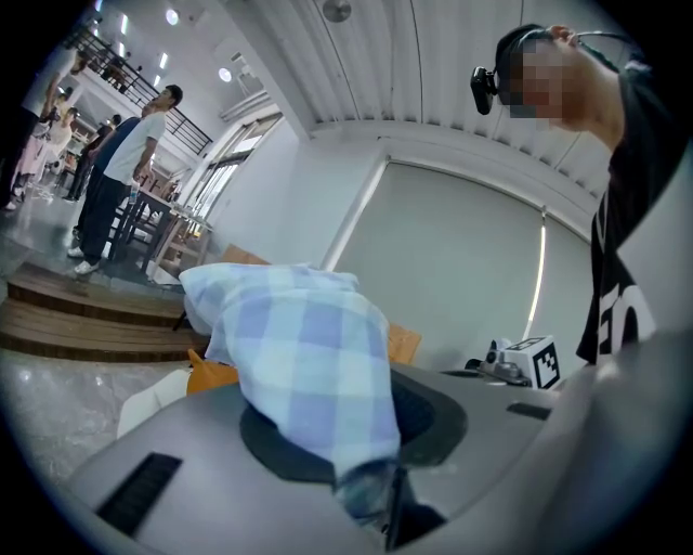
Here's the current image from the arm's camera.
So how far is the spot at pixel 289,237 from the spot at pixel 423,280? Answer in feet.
4.0
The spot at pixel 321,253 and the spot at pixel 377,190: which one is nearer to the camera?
spot at pixel 321,253
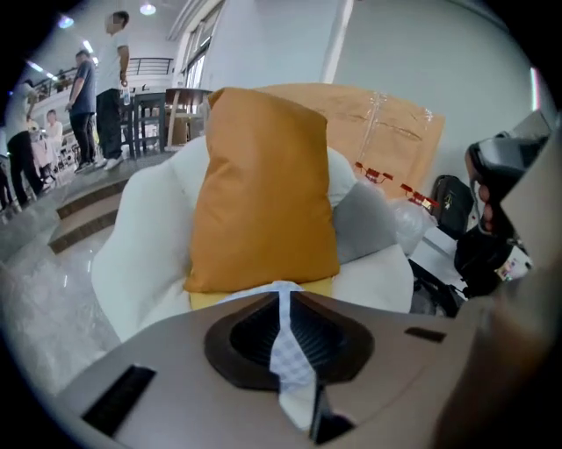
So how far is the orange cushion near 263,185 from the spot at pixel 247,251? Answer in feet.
0.4
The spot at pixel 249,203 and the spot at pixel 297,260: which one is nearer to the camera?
spot at pixel 249,203
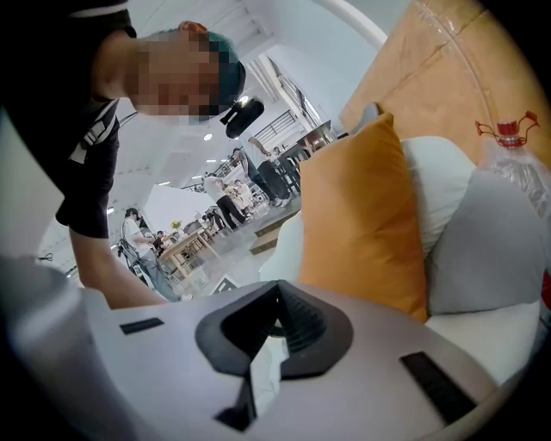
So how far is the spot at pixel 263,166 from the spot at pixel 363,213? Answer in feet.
6.3
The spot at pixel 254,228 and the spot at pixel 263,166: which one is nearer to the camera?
spot at pixel 263,166
